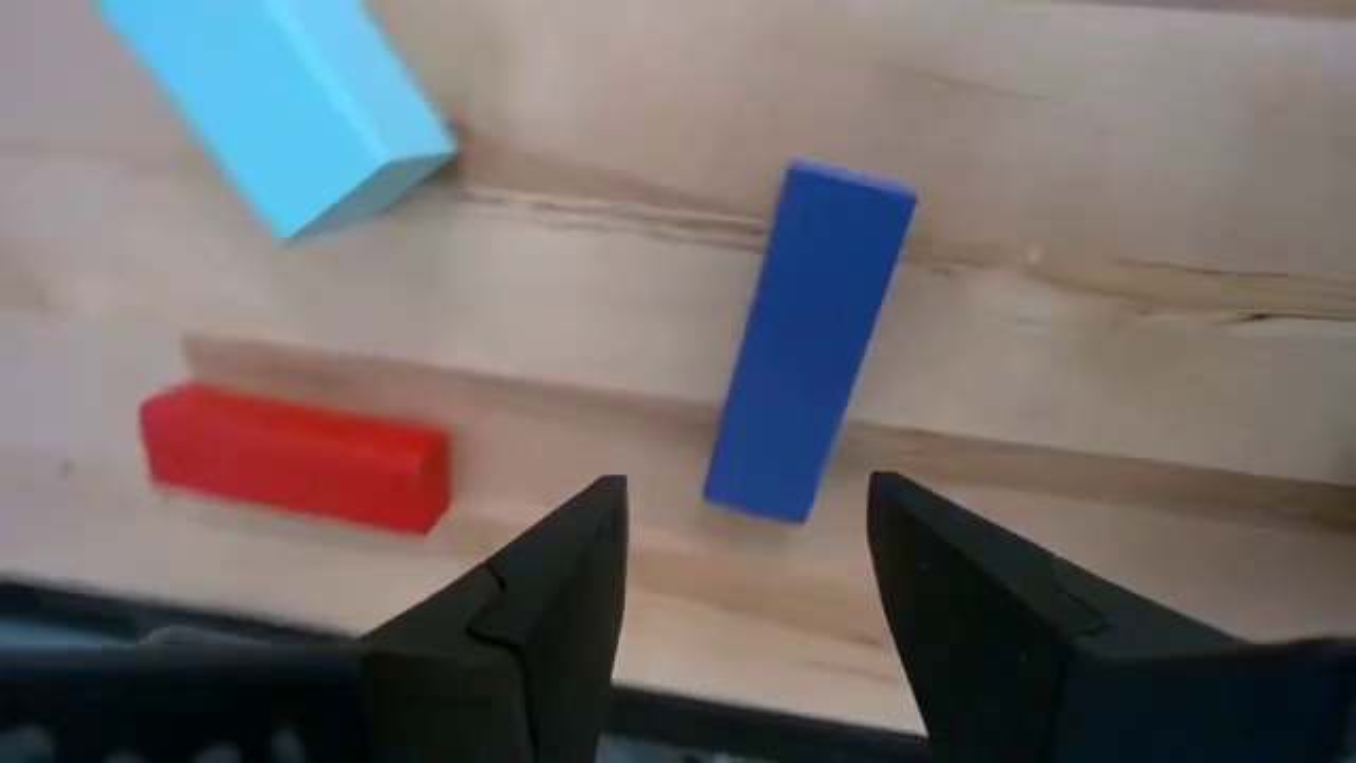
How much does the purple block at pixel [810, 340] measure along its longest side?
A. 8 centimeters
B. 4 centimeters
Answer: A
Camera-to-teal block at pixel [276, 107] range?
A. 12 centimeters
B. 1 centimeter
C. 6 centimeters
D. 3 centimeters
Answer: A
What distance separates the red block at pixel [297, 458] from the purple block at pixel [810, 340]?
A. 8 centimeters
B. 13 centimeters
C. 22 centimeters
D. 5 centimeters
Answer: B
